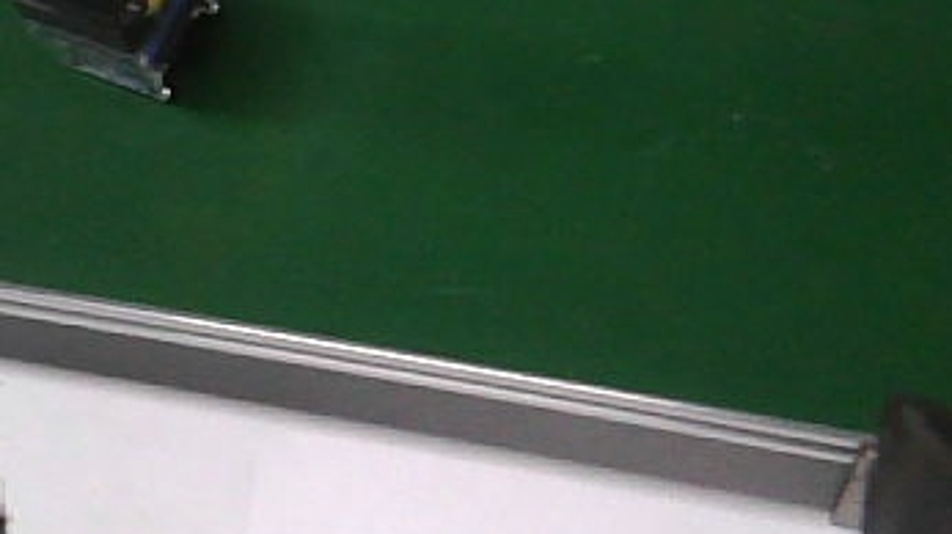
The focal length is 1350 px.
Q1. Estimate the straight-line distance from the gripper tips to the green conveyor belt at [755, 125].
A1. The gap is 8.1 in.

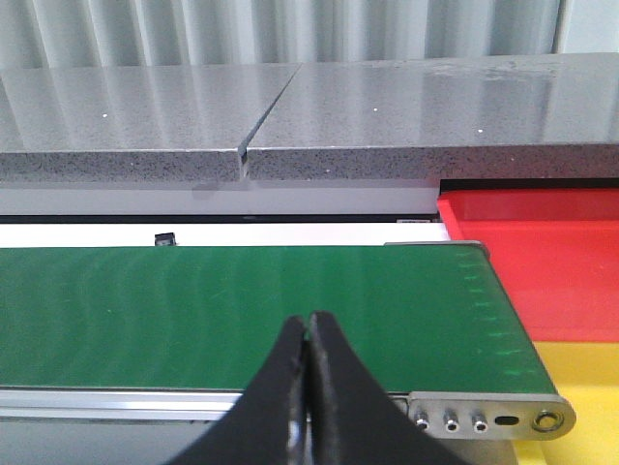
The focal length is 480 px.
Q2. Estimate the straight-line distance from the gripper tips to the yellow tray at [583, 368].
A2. The gap is 11.3 in.

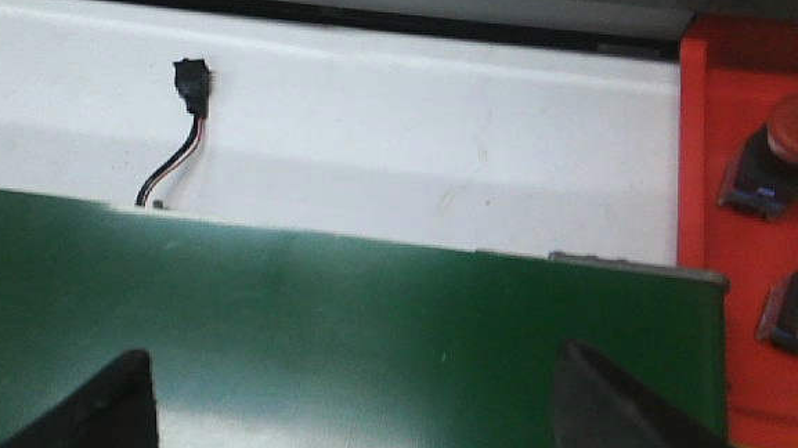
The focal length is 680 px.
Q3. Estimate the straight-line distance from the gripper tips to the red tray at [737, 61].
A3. The gap is 15.6 in.

